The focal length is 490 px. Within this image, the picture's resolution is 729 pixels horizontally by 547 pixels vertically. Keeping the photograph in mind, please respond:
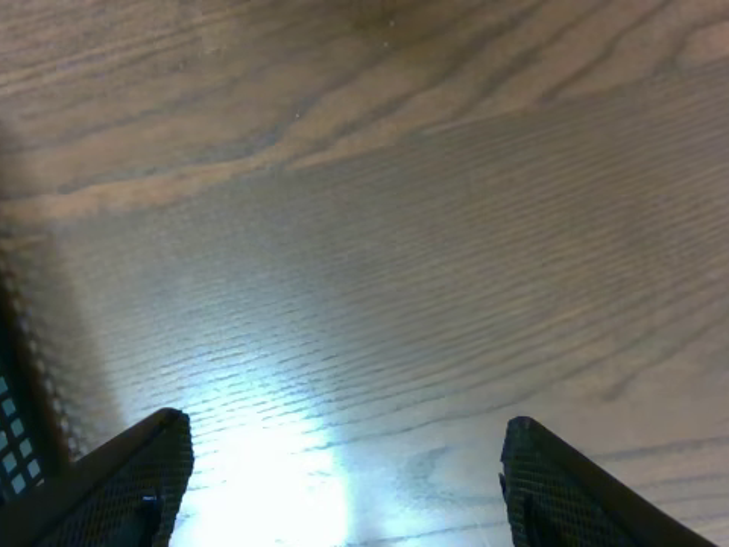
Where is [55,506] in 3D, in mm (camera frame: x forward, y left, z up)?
(59, 38, -29)

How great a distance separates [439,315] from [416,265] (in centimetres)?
3.2

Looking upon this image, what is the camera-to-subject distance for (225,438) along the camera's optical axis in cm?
28.9

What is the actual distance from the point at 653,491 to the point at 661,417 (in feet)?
0.161

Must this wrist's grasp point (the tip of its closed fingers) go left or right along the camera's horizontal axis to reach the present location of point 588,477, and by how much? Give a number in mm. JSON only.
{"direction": "right", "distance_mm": 36}

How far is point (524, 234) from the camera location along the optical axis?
11.13 inches

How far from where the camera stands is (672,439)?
30.8 cm

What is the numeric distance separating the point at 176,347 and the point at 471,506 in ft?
0.665

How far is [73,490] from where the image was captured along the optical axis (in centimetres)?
6.3

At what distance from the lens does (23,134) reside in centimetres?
25.5

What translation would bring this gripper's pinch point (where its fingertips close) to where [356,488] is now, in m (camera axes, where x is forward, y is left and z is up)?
(0.204, 0.001, -0.096)

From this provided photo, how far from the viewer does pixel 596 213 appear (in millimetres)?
284

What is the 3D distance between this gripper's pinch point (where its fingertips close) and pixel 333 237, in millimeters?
189

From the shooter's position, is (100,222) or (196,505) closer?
(100,222)

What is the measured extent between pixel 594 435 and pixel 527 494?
251 mm

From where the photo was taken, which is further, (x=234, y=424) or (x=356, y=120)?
(x=234, y=424)

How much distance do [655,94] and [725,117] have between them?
0.043m

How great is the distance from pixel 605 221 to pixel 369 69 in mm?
157

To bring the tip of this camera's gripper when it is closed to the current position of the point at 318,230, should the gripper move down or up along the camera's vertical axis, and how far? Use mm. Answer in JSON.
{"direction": "up", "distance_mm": 59}

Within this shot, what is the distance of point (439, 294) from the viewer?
284mm

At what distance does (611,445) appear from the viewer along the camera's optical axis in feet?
1.003

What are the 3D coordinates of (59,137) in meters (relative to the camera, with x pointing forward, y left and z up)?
(0.257, 0.165, 0.074)

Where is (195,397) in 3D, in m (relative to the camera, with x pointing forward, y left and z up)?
(0.284, 0.099, -0.072)

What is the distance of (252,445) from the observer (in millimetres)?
291
